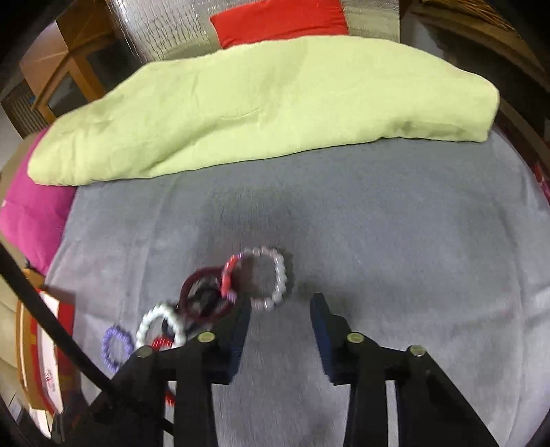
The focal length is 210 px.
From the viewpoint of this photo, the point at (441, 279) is 5 inches away.
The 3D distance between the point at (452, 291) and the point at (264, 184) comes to 8 inches.
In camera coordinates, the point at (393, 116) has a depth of 7 inches.
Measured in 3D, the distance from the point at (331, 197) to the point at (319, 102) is 5 inches.
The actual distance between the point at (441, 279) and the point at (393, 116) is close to 7 inches.
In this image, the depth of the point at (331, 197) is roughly 7 inches.
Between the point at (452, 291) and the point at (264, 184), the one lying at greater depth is the point at (264, 184).
